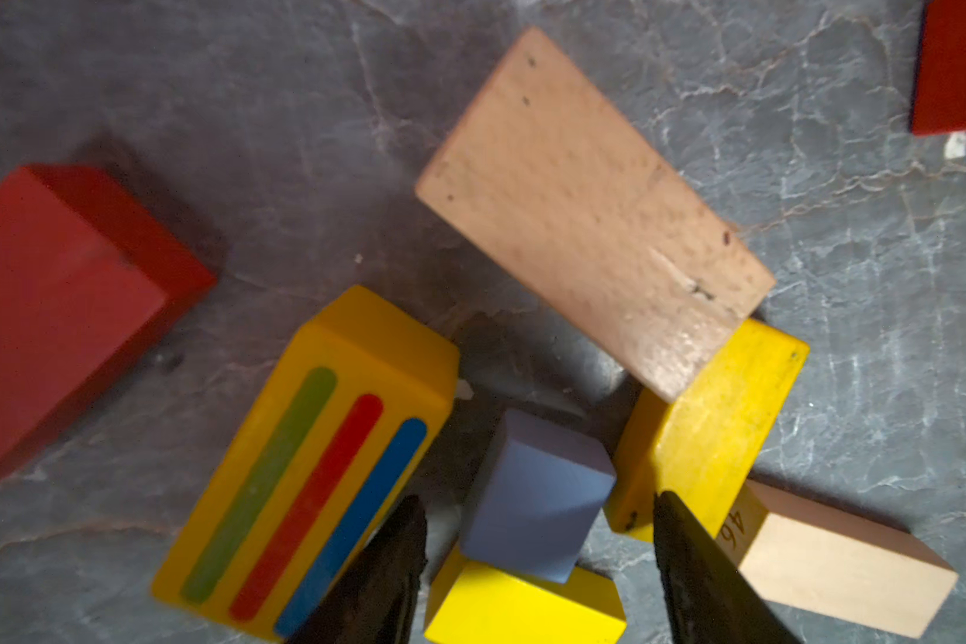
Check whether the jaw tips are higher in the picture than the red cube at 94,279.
no
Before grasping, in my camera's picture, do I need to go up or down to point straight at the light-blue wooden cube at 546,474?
up
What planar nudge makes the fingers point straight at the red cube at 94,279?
left by 7.9 centimetres and up by 5.8 centimetres
